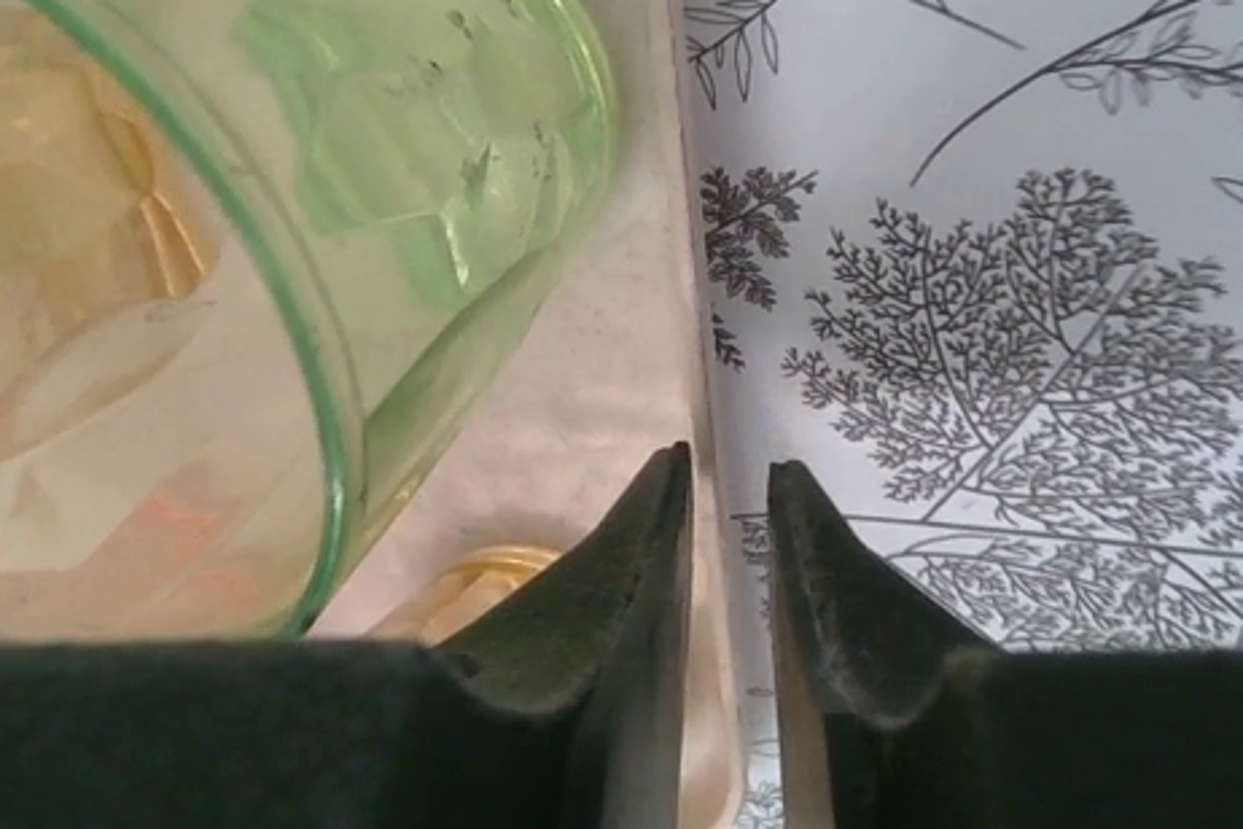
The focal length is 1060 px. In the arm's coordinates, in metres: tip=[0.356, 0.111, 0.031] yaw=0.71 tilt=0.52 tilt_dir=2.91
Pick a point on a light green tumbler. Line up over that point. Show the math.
Light green tumbler: at (243, 160)
Going straight down, the gripper lands at: (769, 417)
Gap right in the image: about -0.018 m
Gap up in the image: about 0.060 m
Image right, in the arm's axes = (cos(yaw), sin(yaw)) = (cos(0.71), sin(0.71)) = (0.758, 0.652)
Image up, in the arm's axes = (-sin(yaw), cos(yaw)) = (-0.652, 0.758)
Move = gap right * image right + gap up * image up = -0.018 * (0.758, 0.652) + 0.060 * (-0.652, 0.758) = (-0.053, 0.034) m
Target = tip + move = (0.356, 0.111) + (-0.053, 0.034) = (0.303, 0.145) m
Distance to move = sqrt((-0.053)^2 + 0.034^2) = 0.063 m
Lined up to begin with (within 0.02 m)? 0.063 >= 0.02, so no
